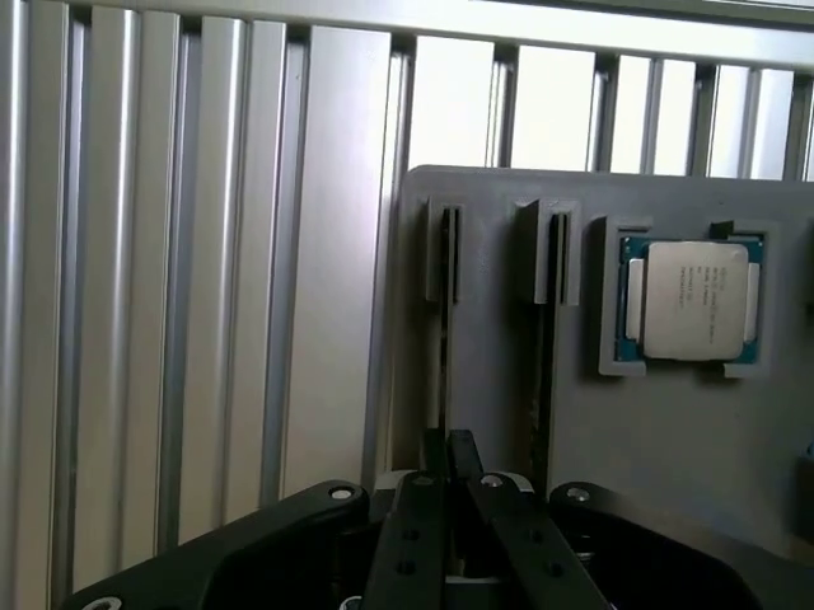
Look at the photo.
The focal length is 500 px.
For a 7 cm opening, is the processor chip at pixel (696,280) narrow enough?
Yes.

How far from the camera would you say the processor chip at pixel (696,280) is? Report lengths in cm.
About 18 cm.

